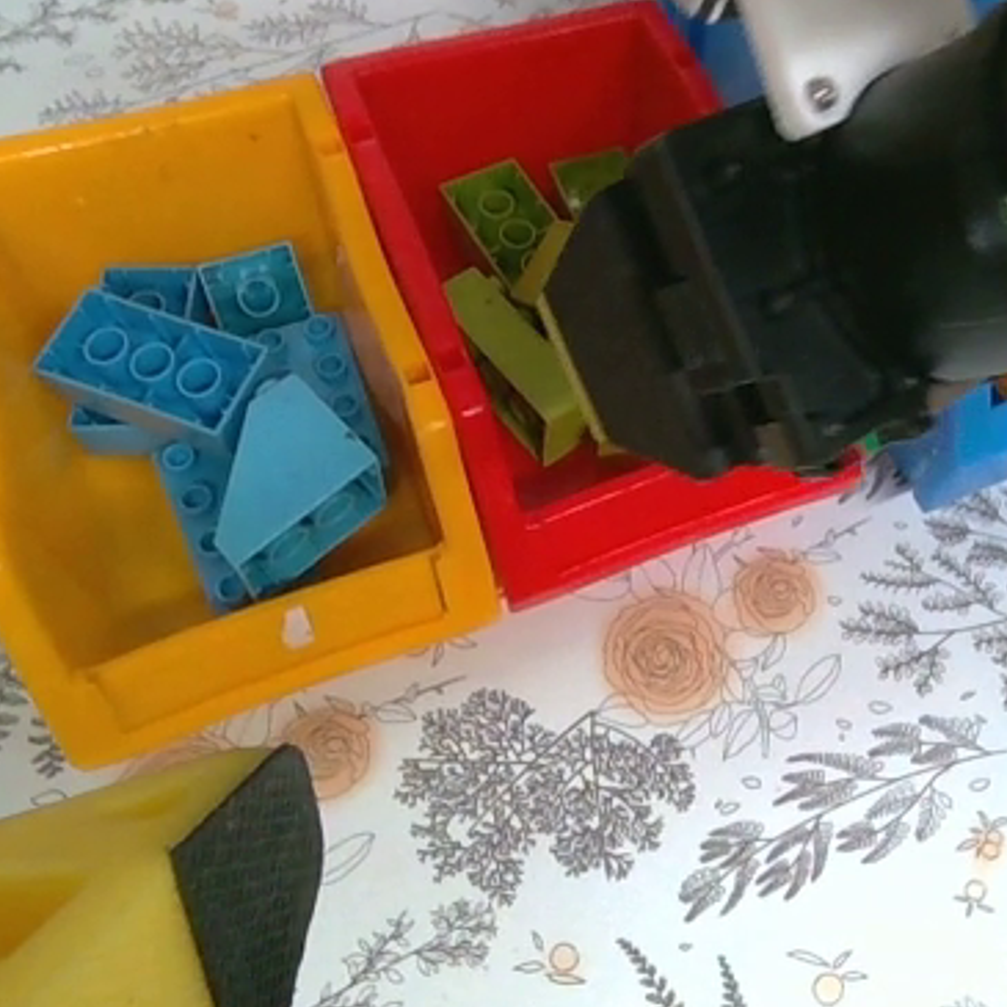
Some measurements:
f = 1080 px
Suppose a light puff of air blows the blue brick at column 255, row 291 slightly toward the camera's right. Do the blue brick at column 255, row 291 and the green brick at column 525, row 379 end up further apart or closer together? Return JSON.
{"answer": "closer together"}
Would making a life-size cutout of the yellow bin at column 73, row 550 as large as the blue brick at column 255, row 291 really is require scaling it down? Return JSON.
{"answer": "yes"}
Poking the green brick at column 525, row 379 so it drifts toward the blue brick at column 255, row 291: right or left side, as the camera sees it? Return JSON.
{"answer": "right"}
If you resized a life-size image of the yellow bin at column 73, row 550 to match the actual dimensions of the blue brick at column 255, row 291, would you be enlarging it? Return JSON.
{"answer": "no"}
